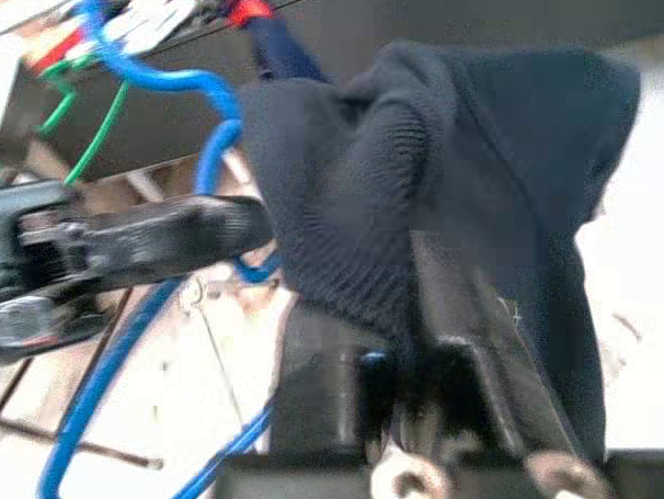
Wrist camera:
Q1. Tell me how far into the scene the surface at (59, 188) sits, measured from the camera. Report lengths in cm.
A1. 16.0 cm.

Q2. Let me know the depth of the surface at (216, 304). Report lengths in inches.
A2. 48.9 in.

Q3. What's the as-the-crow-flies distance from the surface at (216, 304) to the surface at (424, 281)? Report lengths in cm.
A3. 123.4 cm.

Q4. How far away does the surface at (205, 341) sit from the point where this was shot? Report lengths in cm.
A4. 116.7 cm.

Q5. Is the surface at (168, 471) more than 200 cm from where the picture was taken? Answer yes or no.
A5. No.

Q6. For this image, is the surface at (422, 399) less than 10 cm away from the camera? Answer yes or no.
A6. Yes.

